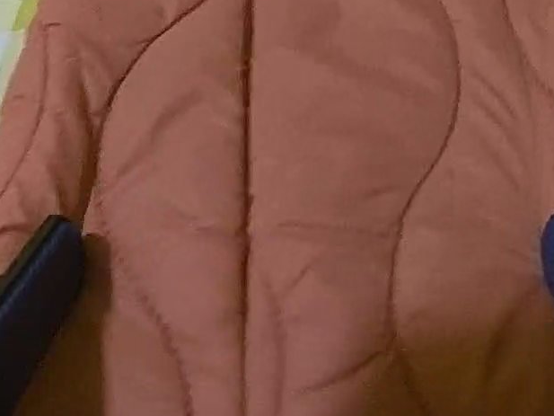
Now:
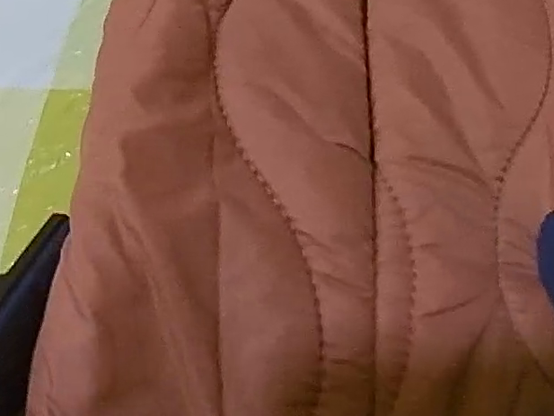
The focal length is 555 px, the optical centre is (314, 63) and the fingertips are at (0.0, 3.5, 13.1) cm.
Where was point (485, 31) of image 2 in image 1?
[382, 66]
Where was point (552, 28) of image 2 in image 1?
[460, 50]
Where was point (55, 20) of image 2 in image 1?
out of view
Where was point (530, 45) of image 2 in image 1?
[433, 74]
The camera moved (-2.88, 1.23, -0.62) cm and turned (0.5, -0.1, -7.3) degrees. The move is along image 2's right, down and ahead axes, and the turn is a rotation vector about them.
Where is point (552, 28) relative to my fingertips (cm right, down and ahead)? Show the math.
In image 1: (460, 50)
Lens distortion: too large to triangulate
Depth by eye: about 14.1 cm
Right of the camera: about 6.5 cm
Down from the camera: about -0.9 cm
From the fingertips = (right, down, depth) - fingertips = (6.5, -0.9, 14.1) - (0.0, 3.5, 13.1) = (6.5, -4.4, 1.0) cm
Is that point where the fingertips would close? no
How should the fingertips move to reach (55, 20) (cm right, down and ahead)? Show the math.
In image 1: out of view, so can't triangulate
Depth by eye: about 16.1 cm
Right of the camera: about -8.2 cm
Down from the camera: about -1.4 cm
From the fingertips = (right, down, depth) - fingertips = (-8.2, -1.4, 16.1) - (0.0, 3.5, 13.1) = (-8.2, -4.9, 3.0) cm
Is that point where the fingertips would close? no
